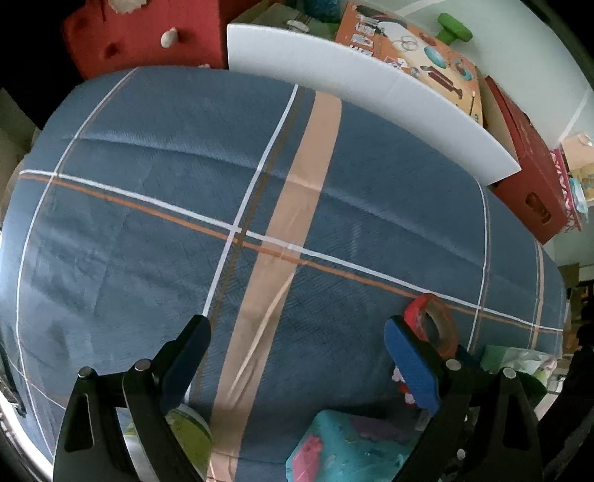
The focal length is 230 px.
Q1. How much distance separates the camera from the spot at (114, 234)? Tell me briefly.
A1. From the viewpoint of this photo, the spot at (114, 234) is 12.4 cm away.

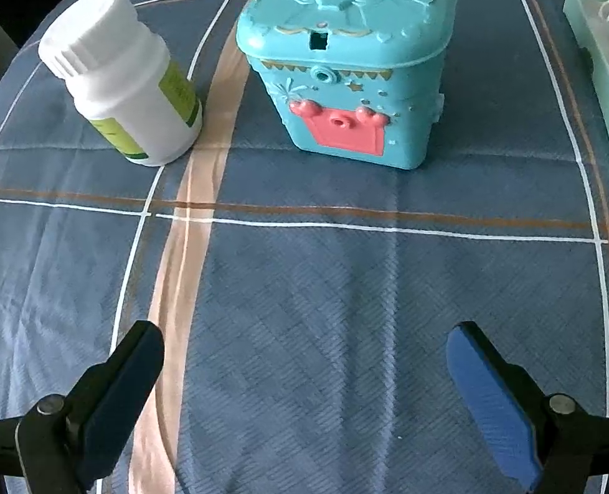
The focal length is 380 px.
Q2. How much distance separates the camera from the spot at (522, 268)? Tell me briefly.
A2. From the viewpoint of this photo, the spot at (522, 268) is 15.0 cm away.

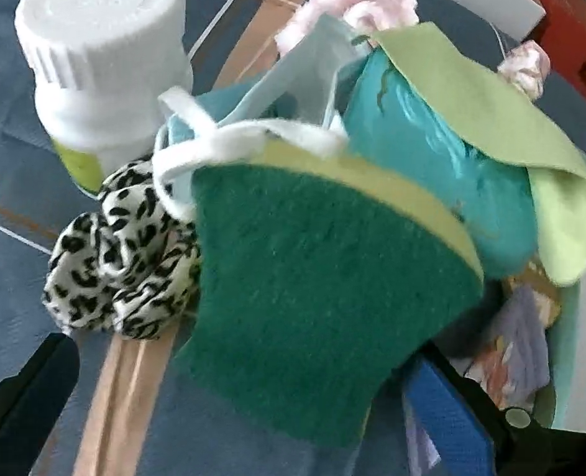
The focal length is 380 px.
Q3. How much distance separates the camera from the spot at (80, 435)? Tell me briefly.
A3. From the viewpoint of this photo, the spot at (80, 435) is 12.4 cm away.

